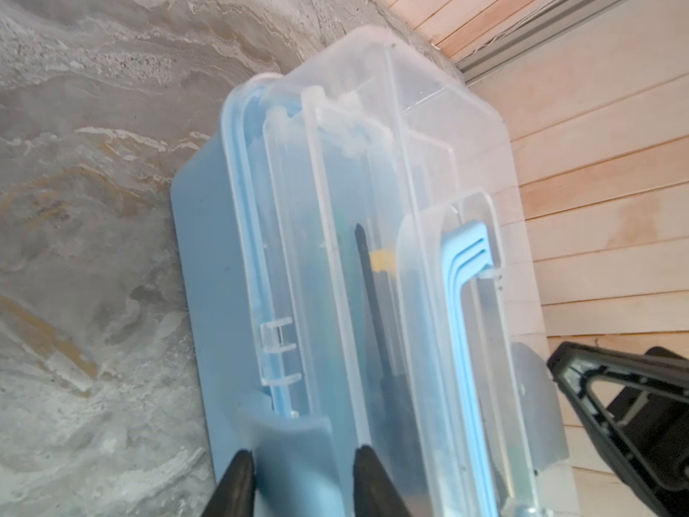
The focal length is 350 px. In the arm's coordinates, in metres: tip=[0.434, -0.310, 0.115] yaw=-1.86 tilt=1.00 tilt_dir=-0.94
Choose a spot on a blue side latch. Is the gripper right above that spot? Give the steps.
Blue side latch: pixel (289, 444)
Going straight down, the gripper lands at: (301, 470)
Gap right in the image ≈ -0.005 m
Gap up in the image ≈ 0.007 m
Image right, in the arm's axes = (cos(yaw), sin(yaw)) = (cos(-1.86), sin(-1.86)) = (-0.285, -0.958)
Image up, in the arm's axes = (-sin(yaw), cos(yaw)) = (0.958, -0.285)
Move = gap right × image right + gap up × image up = -0.005 × (-0.285, -0.958) + 0.007 × (0.958, -0.285) = (0.008, 0.003) m
Target = tip + move = (0.434, -0.310) + (0.008, 0.003) = (0.442, -0.307) m
Length of the move = √(0.008² + 0.003²) = 0.009 m
Lined up (within 0.02 m)? 0.009 < 0.02, so yes
